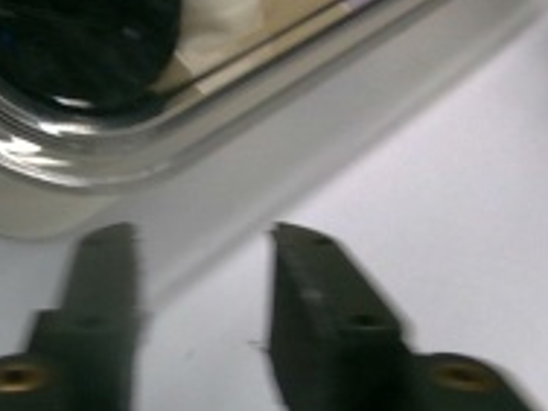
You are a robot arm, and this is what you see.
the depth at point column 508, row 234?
approx. 263 millimetres

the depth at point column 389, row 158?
approx. 246 millimetres

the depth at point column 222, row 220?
approx. 200 millimetres

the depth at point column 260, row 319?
approx. 195 millimetres

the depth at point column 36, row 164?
approx. 102 millimetres

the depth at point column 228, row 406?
approx. 180 millimetres

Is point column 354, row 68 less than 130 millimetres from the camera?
no

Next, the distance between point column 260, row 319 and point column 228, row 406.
approx. 29 millimetres

